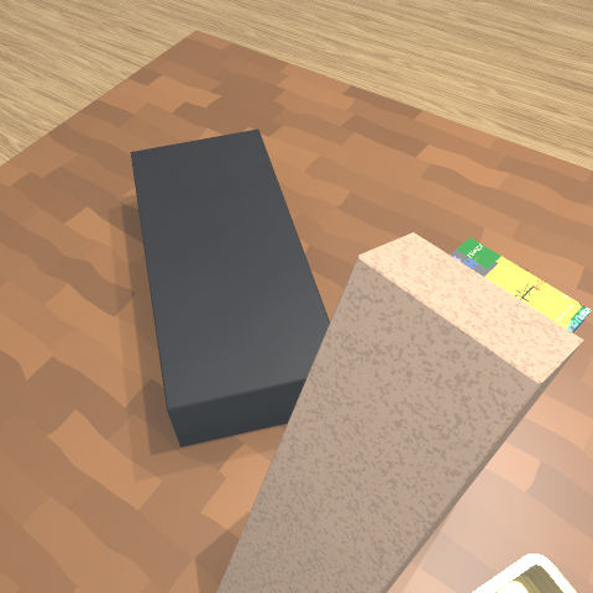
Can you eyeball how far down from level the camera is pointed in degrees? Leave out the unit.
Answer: 53
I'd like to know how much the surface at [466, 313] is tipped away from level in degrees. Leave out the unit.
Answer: 23
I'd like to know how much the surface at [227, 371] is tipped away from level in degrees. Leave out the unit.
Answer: 0
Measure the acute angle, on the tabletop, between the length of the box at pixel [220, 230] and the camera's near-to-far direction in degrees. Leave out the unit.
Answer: 16
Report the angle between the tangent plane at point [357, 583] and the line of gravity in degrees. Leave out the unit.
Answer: 23
